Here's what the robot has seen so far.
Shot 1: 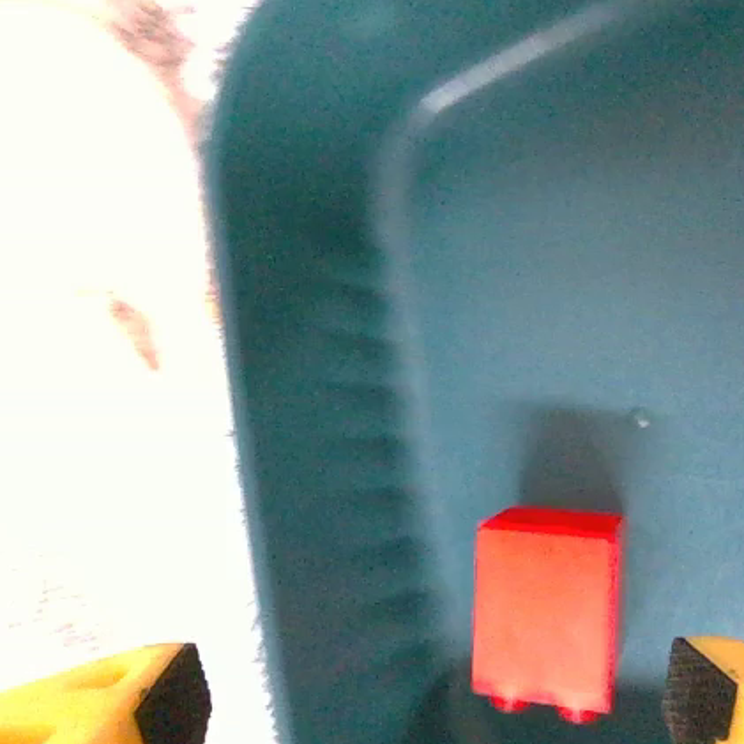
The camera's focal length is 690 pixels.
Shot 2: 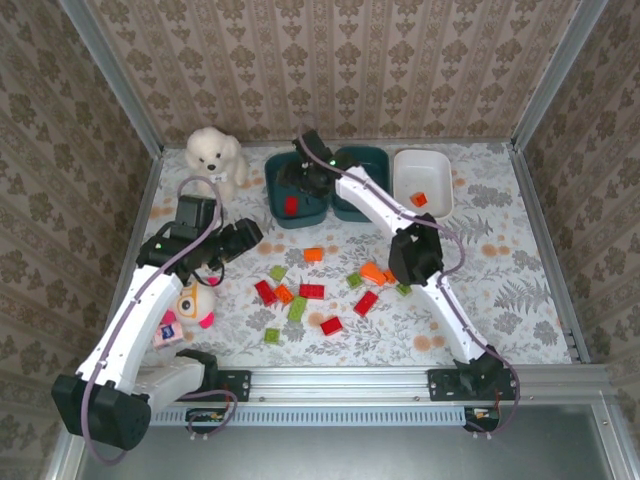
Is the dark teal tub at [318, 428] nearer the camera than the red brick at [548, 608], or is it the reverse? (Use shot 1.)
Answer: The closer one is the red brick.
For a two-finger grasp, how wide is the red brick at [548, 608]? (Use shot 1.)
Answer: My estimate is 1.4 inches.
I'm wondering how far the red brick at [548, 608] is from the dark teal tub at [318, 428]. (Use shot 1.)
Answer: roughly 3.0 inches
